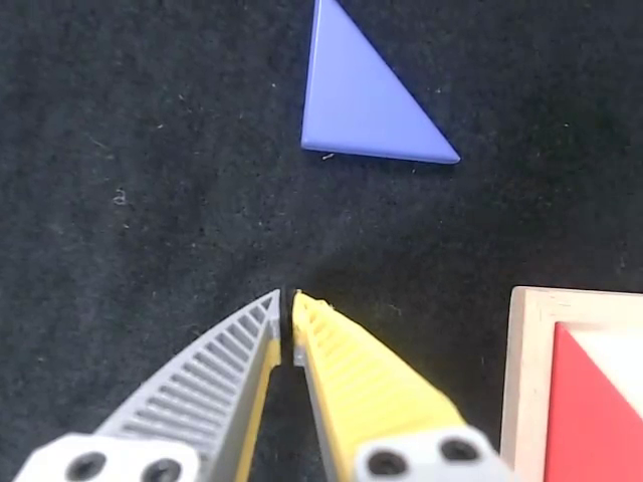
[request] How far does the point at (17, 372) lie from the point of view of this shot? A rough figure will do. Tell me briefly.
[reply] 0.14 metres from the camera.
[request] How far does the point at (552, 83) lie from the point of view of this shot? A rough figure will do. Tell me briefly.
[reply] 0.15 metres from the camera.
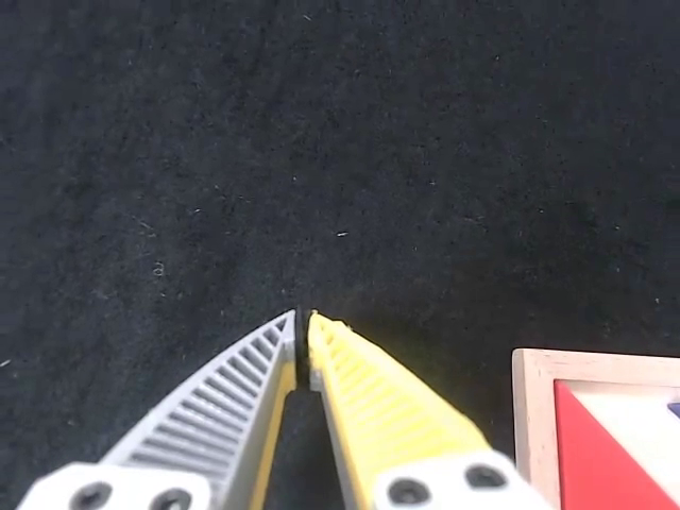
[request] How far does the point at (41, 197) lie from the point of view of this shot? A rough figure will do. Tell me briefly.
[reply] 0.17 metres from the camera.
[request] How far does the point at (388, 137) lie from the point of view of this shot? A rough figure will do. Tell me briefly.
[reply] 0.19 metres from the camera.
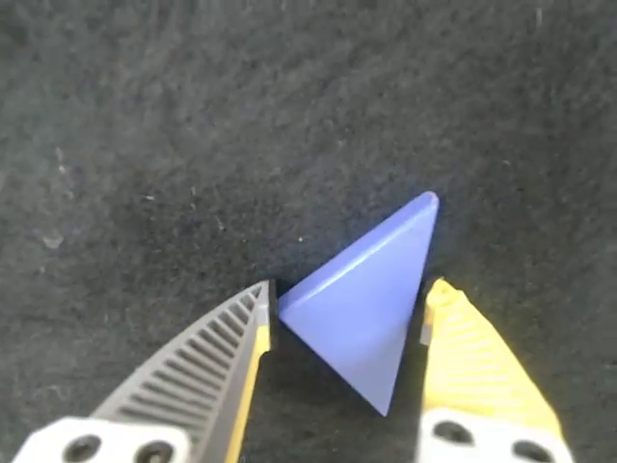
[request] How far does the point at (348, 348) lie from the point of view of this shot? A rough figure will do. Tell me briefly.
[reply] 0.12 metres from the camera.
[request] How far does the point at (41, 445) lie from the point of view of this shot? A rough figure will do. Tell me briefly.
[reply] 0.07 metres from the camera.
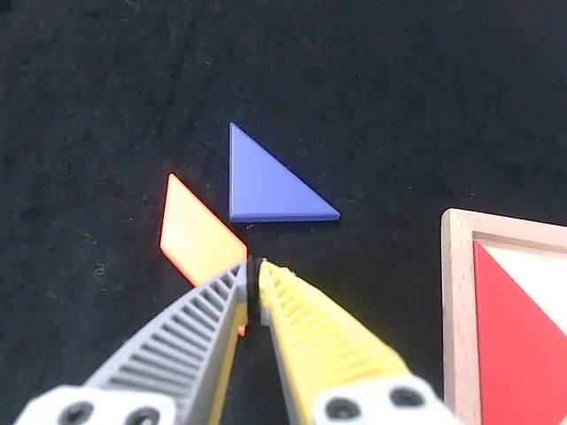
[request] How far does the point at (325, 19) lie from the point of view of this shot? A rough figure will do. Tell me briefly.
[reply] 0.23 metres from the camera.
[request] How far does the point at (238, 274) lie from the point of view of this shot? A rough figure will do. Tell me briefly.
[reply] 0.13 metres from the camera.
